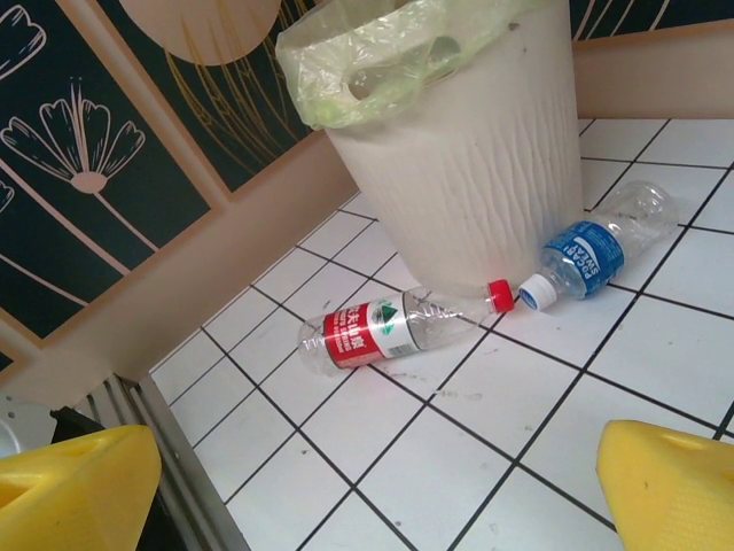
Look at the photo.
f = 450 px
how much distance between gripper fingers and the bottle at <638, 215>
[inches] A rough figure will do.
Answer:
roughly 17 inches
